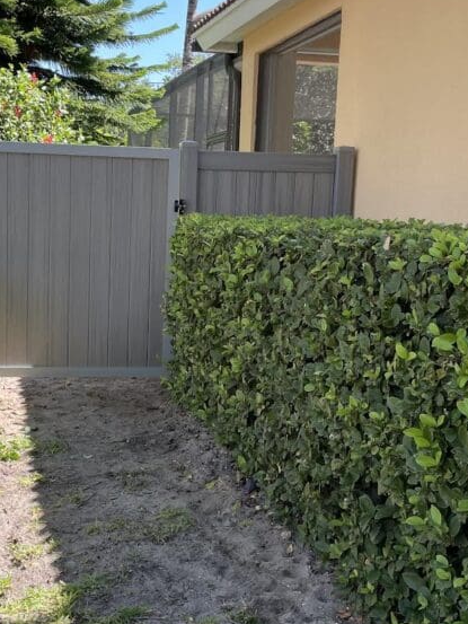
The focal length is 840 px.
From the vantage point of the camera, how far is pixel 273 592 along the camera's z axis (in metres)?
3.50

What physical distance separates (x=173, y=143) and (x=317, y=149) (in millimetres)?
4399

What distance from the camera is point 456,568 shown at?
2.60 meters

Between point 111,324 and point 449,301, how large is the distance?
491cm

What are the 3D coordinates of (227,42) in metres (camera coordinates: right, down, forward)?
(-0.10, -3.33, 10.58)

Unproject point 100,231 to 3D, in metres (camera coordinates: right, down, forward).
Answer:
(-1.13, -0.68, 7.08)

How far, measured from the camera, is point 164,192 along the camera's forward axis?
7.15 meters

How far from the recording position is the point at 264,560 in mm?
3771

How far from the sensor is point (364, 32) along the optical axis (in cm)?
713

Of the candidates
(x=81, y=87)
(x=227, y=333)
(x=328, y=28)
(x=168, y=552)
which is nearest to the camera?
(x=168, y=552)

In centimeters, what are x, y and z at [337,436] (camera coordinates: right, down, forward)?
(40, 49, 333)

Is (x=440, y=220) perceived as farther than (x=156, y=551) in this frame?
Yes

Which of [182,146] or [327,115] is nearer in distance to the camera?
[182,146]

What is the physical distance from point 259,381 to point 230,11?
6.21 meters

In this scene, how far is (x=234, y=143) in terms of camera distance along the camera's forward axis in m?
10.8

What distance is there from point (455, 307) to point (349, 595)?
133 centimetres

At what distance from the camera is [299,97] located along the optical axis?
9763 mm

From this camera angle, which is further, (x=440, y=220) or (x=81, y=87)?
(x=81, y=87)

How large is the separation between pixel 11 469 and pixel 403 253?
2.86 meters

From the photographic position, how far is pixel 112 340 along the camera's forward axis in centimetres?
726

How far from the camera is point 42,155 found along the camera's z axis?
6.87 meters

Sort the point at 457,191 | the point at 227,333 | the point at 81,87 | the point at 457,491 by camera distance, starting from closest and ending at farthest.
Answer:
the point at 457,491, the point at 227,333, the point at 457,191, the point at 81,87

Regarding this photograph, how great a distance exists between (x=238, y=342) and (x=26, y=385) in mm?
2879
